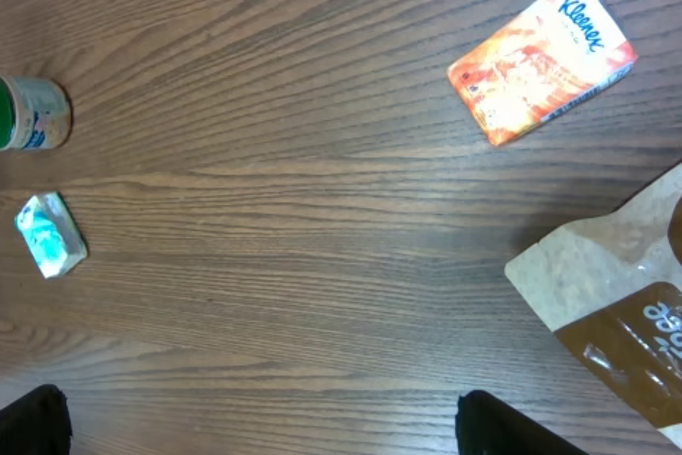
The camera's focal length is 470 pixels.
Is it true that the brown pouch seen at column 627, row 280 is anywhere but the right half of the image?
no
If you read the image row by row starting at the top edge, which of the orange packet seen at column 559, row 54 or the brown pouch seen at column 627, row 280 comes up first?
the orange packet
